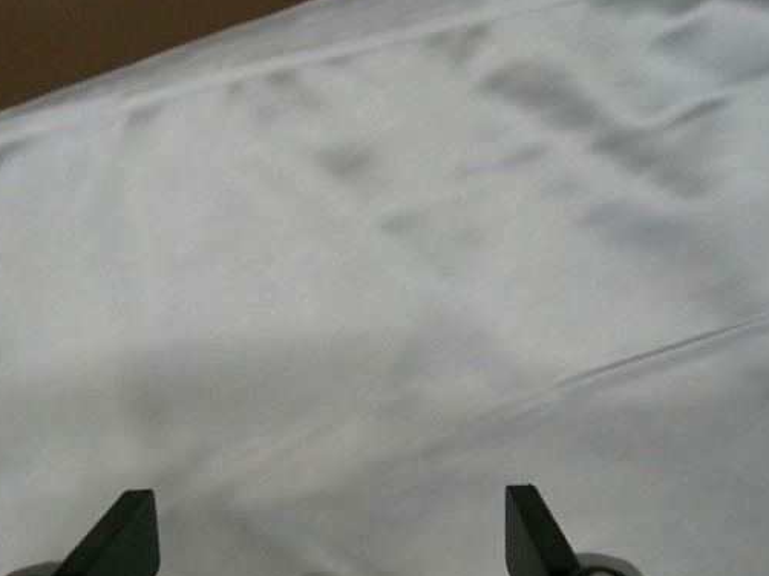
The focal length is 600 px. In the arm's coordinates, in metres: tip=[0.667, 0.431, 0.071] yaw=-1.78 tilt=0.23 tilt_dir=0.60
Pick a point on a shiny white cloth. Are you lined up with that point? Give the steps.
Shiny white cloth: pixel (415, 216)
Where the gripper would land: (373, 438)
Error right in the picture: about 0.018 m
Error up in the picture: about 0.088 m
Picture right, in the arm's axes = (cos(yaw), sin(yaw)) = (cos(-1.78), sin(-1.78)) = (-0.208, -0.978)
Picture up, in the arm's axes = (-sin(yaw), cos(yaw)) = (0.978, -0.208)
Move = error right * picture right + error up * picture up = 0.018 * (-0.208, -0.978) + 0.088 * (0.978, -0.208) = (0.082, -0.036) m
Goal = tip + move = (0.667, 0.431) + (0.082, -0.036) = (0.749, 0.395) m
Length of the move = sqrt(0.082^2 + (-0.036)^2) = 0.090 m
Lined up (within 0.02 m)? 0.090 >= 0.02, so no
